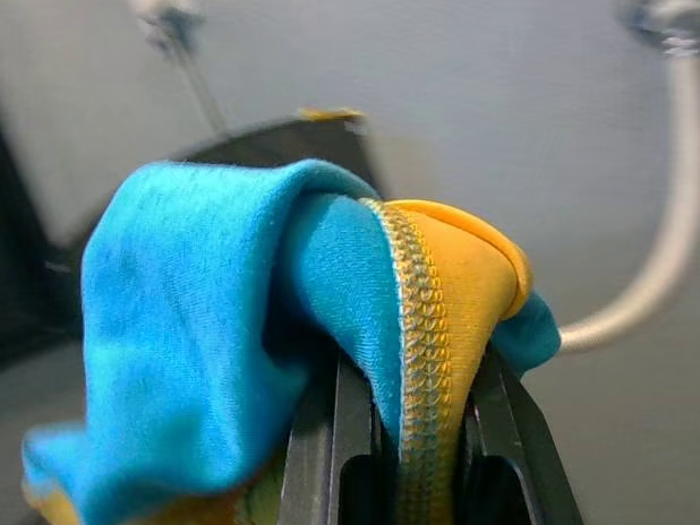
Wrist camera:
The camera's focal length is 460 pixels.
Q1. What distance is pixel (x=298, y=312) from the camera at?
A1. 3.1 in

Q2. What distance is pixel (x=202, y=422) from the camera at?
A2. 3.2 in

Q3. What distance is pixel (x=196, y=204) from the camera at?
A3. 3.5 in

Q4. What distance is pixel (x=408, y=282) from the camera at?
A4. 2.7 in

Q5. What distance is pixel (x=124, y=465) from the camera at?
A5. 3.3 in

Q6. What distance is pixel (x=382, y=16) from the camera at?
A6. 20.6 in

